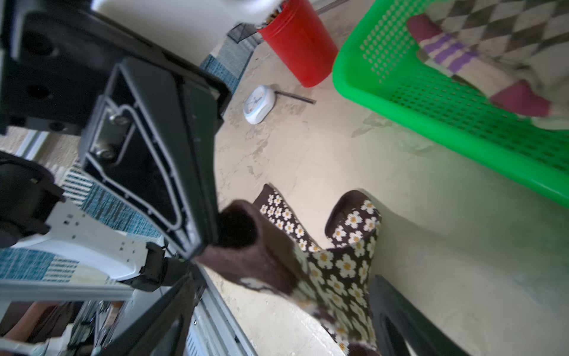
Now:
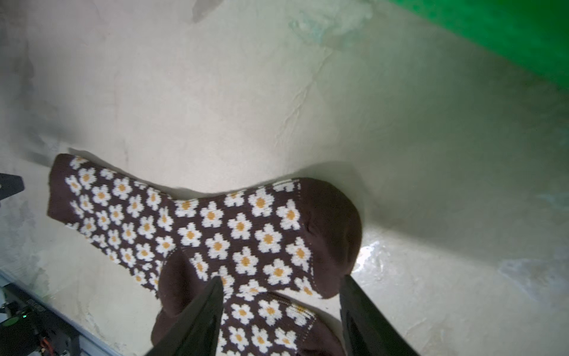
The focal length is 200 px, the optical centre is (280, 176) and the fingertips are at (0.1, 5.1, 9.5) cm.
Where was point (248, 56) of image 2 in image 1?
[372, 152]
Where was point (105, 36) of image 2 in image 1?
[308, 137]
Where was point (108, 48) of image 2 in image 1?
[307, 141]
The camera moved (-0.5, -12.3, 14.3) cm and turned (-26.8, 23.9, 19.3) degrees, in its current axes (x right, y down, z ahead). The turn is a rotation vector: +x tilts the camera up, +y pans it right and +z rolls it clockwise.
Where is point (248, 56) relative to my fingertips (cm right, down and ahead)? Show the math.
Same point in image 1: (372, 152)
Lens distortion: small, but non-square pixels can throw off triangulation
Depth by eye ~ 13.4 cm
Right of the camera ~ -2.2 cm
Down from the camera ~ -7.5 cm
From the fingertips = (right, down, depth) - fingertips = (-2.2, -7.5, 13.4) - (0.1, 5.1, 9.5) = (-2.3, -12.6, 3.9) cm
Would the fingertips close on that exact spot? no
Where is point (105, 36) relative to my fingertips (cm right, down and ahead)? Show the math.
Same point in image 1: (308, 137)
Lens distortion: small
With the camera's turn undone = (308, 137) rotated by (26.8, -23.9, -19.3) degrees = (180, 22)
Disparity in x = 180 - 105 = 75 px
Pixels from centre = 180 - 280 = -100 px
Depth = (focal length * move right - pixels from centre * move ahead) / disparity = (200 * (-0.5) - (-100) * 14.3) / 75 = (-100 - (-1430)) / 75 = 1330 / 75 = 17.7 cm
Right of the camera ~ -15.6 cm
Down from the camera ~ -11.6 cm
From the fingertips = (right, down, depth) - fingertips = (-15.6, -11.6, 17.7) - (0.1, 5.1, 9.5) = (-15.7, -16.7, 8.2) cm
Would the fingertips close on that exact spot? no
